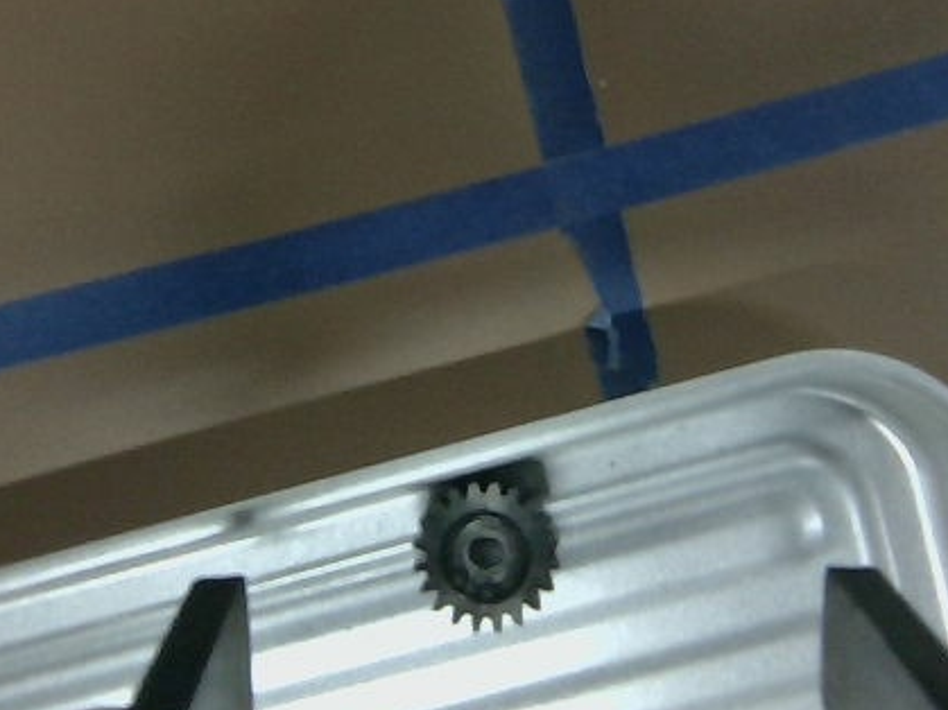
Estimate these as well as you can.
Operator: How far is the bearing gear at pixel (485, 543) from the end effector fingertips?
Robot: 1.3 cm
